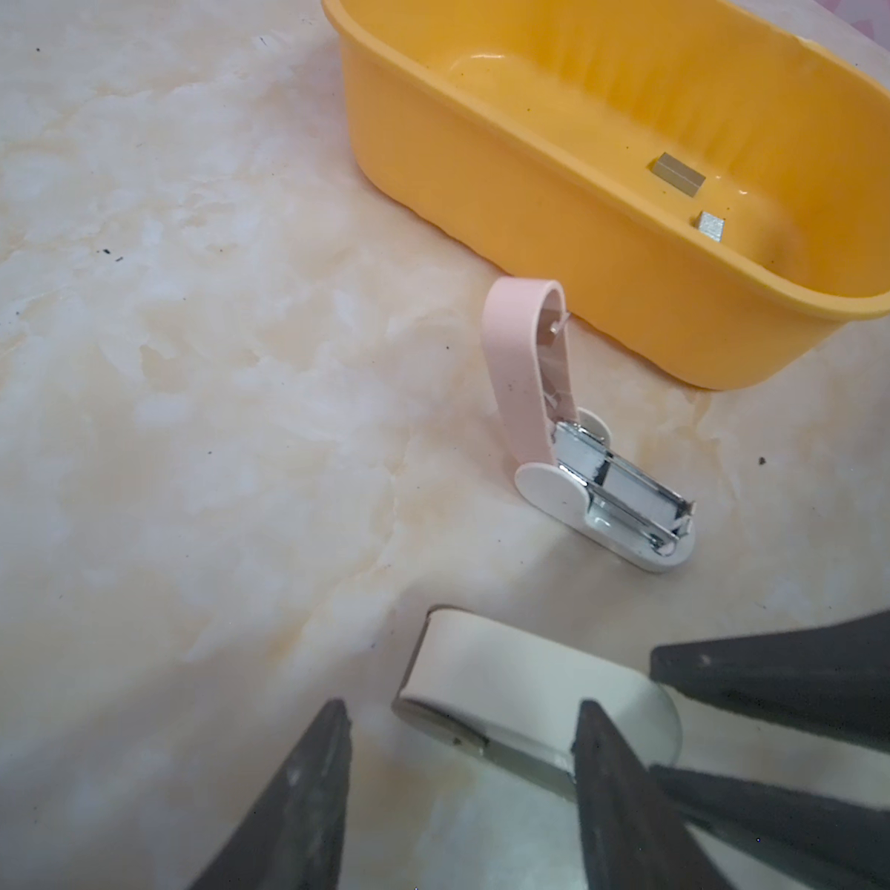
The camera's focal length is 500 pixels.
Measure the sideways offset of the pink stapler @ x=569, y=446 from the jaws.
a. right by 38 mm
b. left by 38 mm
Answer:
a
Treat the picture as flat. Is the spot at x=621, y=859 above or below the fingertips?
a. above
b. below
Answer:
b
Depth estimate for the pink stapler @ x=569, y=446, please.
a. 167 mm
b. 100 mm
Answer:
a
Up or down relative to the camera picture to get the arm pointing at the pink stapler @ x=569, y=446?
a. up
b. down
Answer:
a
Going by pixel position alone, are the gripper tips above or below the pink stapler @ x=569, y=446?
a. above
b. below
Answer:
b
